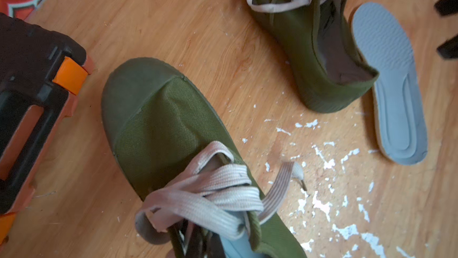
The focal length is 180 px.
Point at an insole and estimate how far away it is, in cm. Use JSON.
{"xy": [384, 45], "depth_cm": 28.1}
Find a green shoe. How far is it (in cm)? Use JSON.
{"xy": [304, 20], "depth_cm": 22.1}
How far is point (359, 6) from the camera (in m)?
0.295
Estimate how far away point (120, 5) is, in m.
0.302
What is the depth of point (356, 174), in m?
0.242
